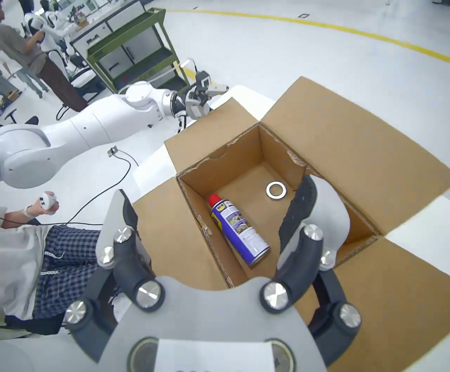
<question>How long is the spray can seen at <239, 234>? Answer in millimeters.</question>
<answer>202 millimeters.</answer>
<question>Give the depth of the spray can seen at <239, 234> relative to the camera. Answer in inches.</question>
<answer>The spray can seen at <239, 234> sits about 14.9 inches away.</answer>
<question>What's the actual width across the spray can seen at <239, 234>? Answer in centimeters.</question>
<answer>That'd be about 6.6 centimeters.</answer>
